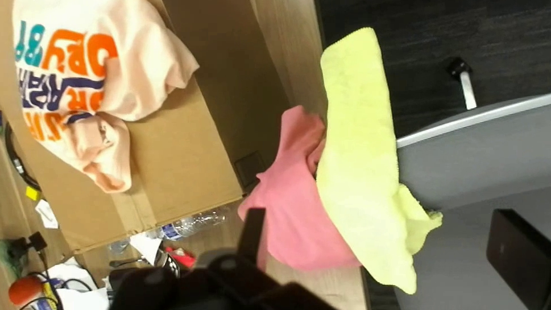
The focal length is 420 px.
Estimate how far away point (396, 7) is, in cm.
136.9
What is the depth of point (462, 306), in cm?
91.5
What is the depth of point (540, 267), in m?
0.127
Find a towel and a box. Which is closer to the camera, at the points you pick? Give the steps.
Towel: at (383, 222), depth ≈ 37.7 cm
Box: at (204, 143), depth ≈ 54.3 cm
Comparison: 37.7 < 54.3
Closer to the camera: towel
